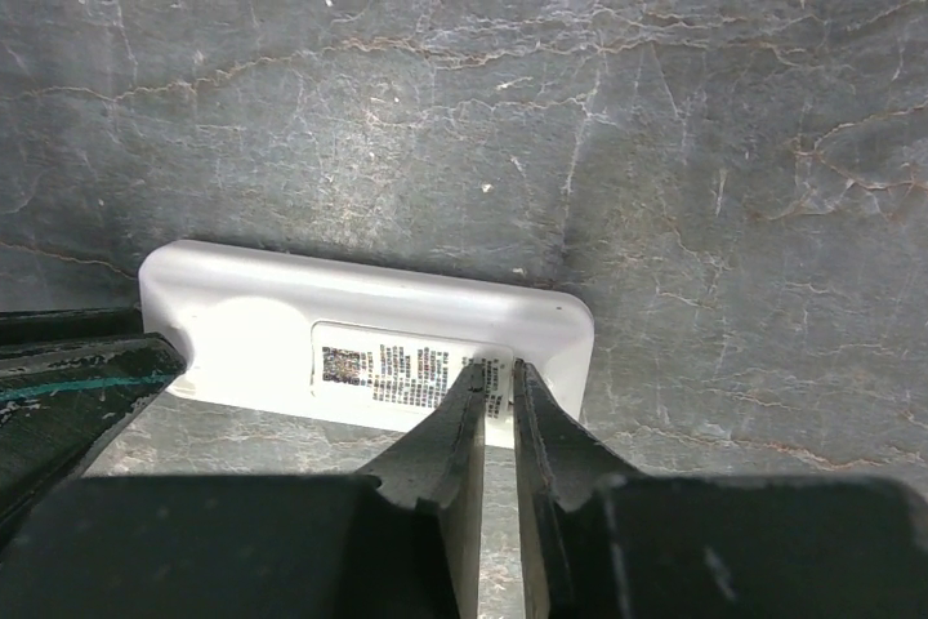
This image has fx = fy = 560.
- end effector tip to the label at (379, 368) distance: 1.4 inches
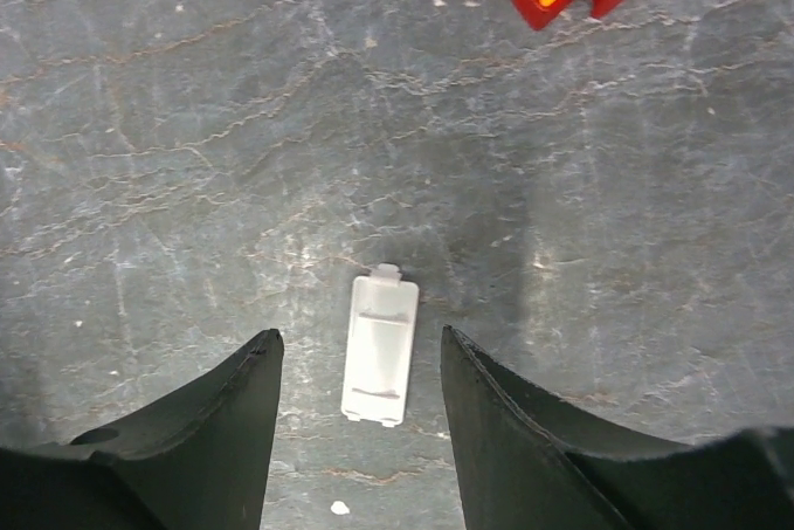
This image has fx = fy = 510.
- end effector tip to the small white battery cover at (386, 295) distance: 1.5 inches
